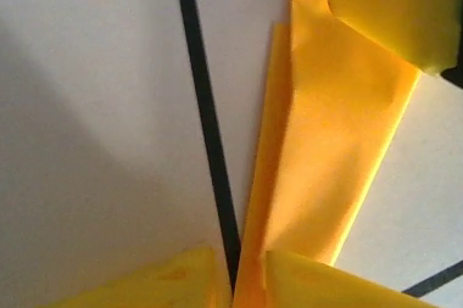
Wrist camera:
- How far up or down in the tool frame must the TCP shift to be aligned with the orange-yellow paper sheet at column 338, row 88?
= Up 2.4 cm.
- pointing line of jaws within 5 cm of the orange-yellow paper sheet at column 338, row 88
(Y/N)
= Y.
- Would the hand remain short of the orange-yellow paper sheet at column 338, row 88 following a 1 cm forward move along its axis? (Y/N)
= Y.
